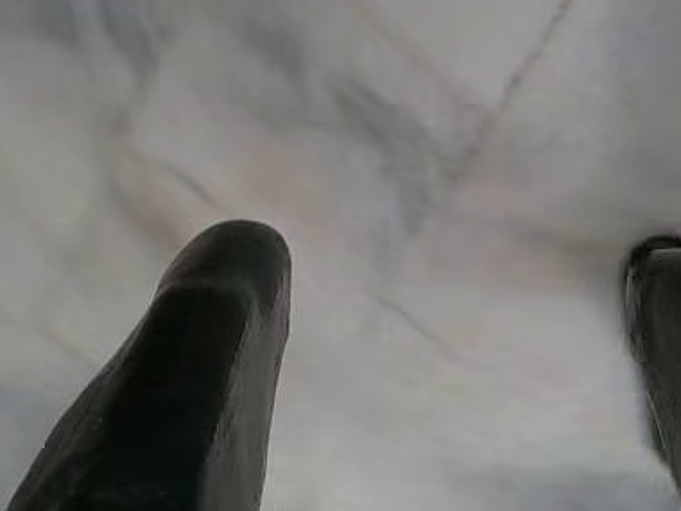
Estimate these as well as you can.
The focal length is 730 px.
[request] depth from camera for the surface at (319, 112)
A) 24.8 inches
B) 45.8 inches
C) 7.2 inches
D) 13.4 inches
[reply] A
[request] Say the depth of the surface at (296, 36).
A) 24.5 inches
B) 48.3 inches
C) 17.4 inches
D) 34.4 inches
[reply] A
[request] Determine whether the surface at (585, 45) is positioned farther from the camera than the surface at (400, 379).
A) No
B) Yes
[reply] A
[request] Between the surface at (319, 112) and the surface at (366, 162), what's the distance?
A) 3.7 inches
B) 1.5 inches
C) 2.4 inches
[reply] C
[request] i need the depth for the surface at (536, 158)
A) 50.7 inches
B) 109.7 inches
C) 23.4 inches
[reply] C
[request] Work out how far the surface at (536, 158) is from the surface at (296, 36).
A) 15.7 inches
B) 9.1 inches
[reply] B
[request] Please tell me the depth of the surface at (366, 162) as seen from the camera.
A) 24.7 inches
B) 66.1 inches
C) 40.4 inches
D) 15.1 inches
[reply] A
